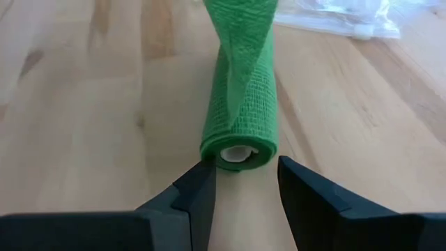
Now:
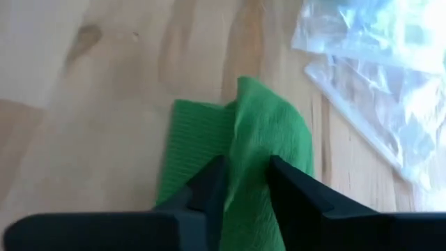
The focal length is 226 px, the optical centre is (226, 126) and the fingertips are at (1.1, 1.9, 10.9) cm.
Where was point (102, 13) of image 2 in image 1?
[42, 41]
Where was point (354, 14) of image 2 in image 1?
out of view
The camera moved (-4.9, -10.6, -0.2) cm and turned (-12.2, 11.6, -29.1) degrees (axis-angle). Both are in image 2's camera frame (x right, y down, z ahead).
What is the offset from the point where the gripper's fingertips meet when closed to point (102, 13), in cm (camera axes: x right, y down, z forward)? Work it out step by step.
Same point in image 1: (42, 41)
Lens distortion: small
Corrected for the turn = (42, 41) rotated by (12.2, -11.6, 29.1) degrees = (18, -178)
Shift in y = -178 − 13 = -191 px
Pixels from centre = -178 − 126 = -304 px
Depth = (focal length × move down − pixels from centre × move ahead) / shift = (226 × (-10.6) − (-304) × (-0.2)) / (-191) = (-2395.6 − 60.8) / (-191) = -2456.4 / (-191) = 12.9 cm
Right of the camera = (x − centre x) × depth / focal length = (102 − 226) × 12.9 / 226 = -7.1 cm
Down from the camera = (y − centre y) × depth / focal length = (13 − 126) × 12.9 / 226 = -6.5 cm
Offset = (right, down, depth) − fingertips = (-7.1, -6.5, 12.9) − (1.1, 1.9, 10.9) = (-8.2, -8.4, 2.0) cm
Between the fingers? no
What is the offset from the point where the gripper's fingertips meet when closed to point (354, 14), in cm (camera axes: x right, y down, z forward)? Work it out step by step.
Same point in image 1: out of view, so can't triangulate
Depth ≈ 20.2 cm
Right of the camera = (x − centre x) × depth / focal length = (354 − 226) × 20.2 / 226 = 11.4 cm
Down from the camera = (y − centre y) × depth / focal length = (14 − 126) × 20.2 / 226 = -10.0 cm
Offset = (right, down, depth) − fingertips = (11.4, -10.0, 20.2) − (1.1, 1.9, 10.9) = (10.3, -11.9, 9.3) cm
Between the fingers? no
